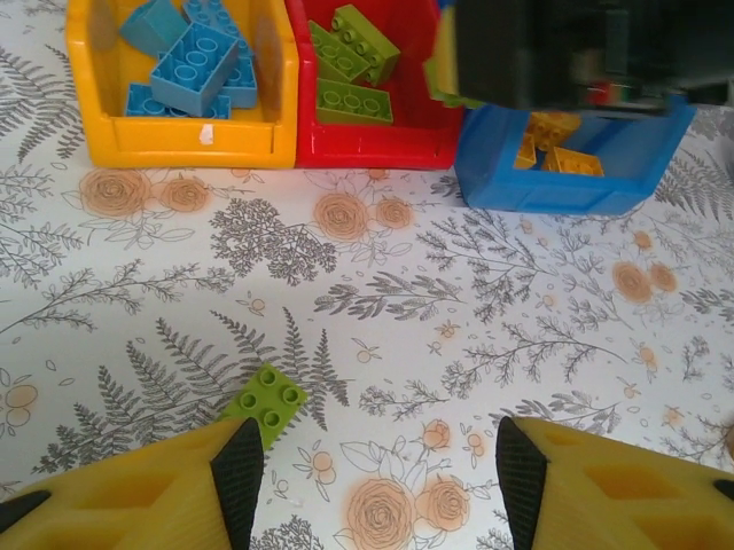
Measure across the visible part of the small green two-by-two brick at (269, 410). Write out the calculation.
Actual span ≈ 3.1 cm
Endpoints: (242, 390), (288, 424)
Apparent span = √((288 − 242)² + (424 − 390)²) = 57 px
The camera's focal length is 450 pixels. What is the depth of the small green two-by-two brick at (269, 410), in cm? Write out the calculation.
Distance = focal length × actual span / apparent span = 450 × 3.1 / 57 = 24.5 cm
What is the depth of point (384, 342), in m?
0.292
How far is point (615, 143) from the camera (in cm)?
37.5
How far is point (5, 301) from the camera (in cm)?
23.5
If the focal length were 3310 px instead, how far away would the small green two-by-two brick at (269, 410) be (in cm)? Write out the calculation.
Distance = focal length × actual span / apparent span = 3310 × 3.1 / 57 = 180.0 cm
